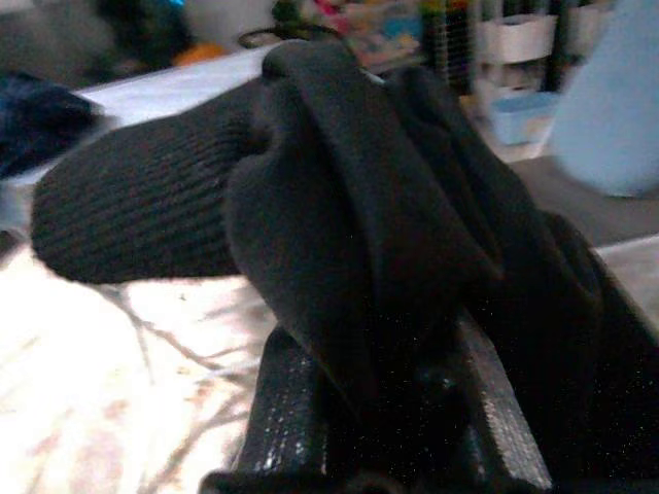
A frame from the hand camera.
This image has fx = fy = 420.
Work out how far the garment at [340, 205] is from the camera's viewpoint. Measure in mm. 61 mm.
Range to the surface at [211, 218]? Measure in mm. 64 mm.
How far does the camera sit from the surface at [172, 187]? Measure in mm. 66 mm.
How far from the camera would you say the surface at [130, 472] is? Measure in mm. 898 mm.
